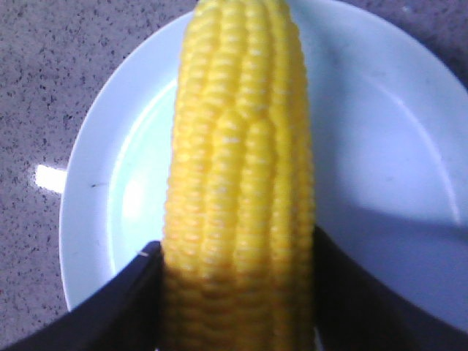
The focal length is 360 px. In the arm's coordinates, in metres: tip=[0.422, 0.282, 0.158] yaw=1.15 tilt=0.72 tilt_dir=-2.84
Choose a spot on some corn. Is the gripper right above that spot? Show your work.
Corn: at (239, 219)
Going straight down, the gripper lands at: (241, 265)
Offset right in the image ≈ 0.014 m
Offset up in the image ≈ 0.014 m
Image right, in the arm's axes = (cos(yaw), sin(yaw)) = (cos(1.15), sin(1.15)) = (0.408, 0.913)
Image up, in the arm's axes = (-sin(yaw), cos(yaw)) = (-0.913, 0.408)
Move = offset right × image right + offset up × image up = 0.014 × (0.408, 0.913) + 0.014 × (-0.913, 0.408) = (-0.007, 0.018) m
Target = tip + move = (0.422, 0.282) + (-0.007, 0.018) = (0.415, 0.300) m
Length of the move = √((-0.007)² + 0.018²) = 0.019 m
Lined up (within 0.02 m)? 0.019 < 0.02, so yes
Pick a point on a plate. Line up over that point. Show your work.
Plate: at (389, 110)
Going straight down, the gripper lands at: (241, 265)
Offset right in the image ≈ 0.045 m
Offset up in the image ≈ 0.051 m
Image right, in the arm's axes = (cos(yaw), sin(yaw)) = (cos(1.15), sin(1.15)) = (0.408, 0.913)
Image up, in the arm's axes = (-sin(yaw), cos(yaw)) = (-0.913, 0.408)
Move = offset right × image right + offset up × image up = 0.045 × (0.408, 0.913) + 0.051 × (-0.913, 0.408) = (-0.028, 0.062) m
Target = tip + move = (0.422, 0.282) + (-0.028, 0.062) = (0.394, 0.344) m
Length of the move = √((-0.028)² + 0.062²) = 0.068 m
Lined up before the move (within 0.02 m)? 0.068 ≥ 0.02, so no
